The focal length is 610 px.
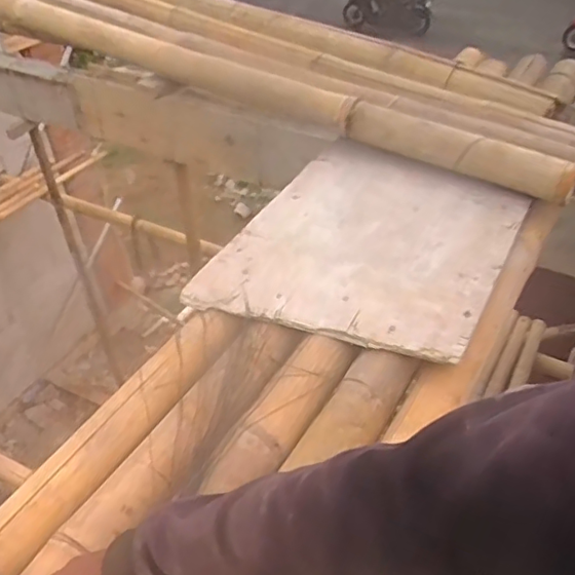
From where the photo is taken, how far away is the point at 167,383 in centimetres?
75.6

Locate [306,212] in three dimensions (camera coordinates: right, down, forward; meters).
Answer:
(0.031, -0.122, 0.997)

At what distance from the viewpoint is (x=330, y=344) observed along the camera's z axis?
0.77 meters

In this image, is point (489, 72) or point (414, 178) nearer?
point (414, 178)

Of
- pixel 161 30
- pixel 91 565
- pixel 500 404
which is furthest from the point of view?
pixel 161 30

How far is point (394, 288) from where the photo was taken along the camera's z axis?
2.747 ft

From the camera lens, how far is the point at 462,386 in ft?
2.43

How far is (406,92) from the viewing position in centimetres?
111.6

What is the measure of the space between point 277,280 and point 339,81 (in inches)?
19.32

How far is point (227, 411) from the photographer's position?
2.340ft

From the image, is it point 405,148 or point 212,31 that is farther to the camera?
point 212,31

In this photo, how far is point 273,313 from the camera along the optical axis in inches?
32.28

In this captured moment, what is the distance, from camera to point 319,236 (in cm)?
93.7

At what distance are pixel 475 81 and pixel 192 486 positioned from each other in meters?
0.91

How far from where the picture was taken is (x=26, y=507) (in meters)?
0.63

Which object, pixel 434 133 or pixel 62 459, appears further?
pixel 434 133

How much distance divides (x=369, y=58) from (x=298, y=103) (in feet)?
0.75

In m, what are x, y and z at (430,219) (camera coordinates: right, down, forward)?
(0.222, -0.106, 0.945)

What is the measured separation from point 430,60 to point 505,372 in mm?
1935

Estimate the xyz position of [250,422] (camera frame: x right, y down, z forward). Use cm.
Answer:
(-4.2, 15.2, 68.8)

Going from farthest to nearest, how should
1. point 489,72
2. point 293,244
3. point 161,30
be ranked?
1. point 161,30
2. point 489,72
3. point 293,244

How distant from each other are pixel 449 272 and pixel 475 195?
203 mm

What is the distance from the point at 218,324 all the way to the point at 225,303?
37 mm
